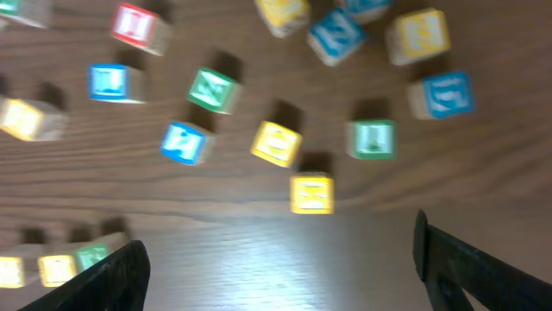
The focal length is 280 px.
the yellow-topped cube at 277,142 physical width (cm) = 3.5
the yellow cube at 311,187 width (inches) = 1.4
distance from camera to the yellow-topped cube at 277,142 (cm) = 23.1
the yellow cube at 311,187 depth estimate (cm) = 23.2
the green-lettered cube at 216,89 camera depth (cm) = 23.2
